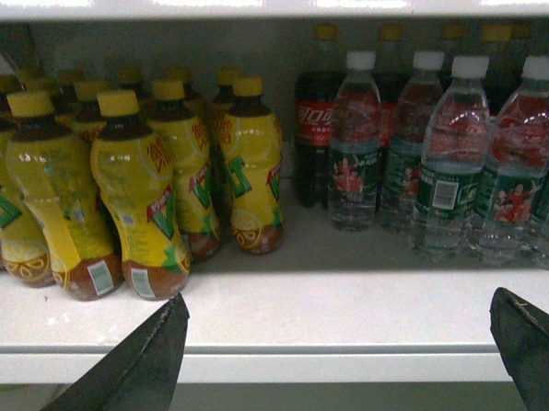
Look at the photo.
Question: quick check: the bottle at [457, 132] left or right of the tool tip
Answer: right

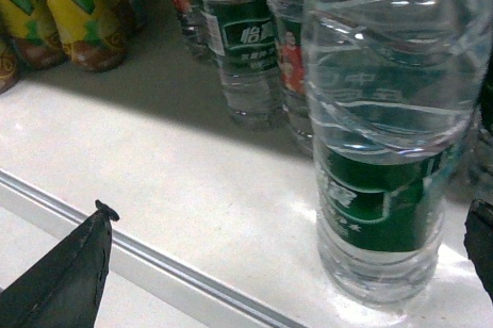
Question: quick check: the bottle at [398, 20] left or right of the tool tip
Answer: right

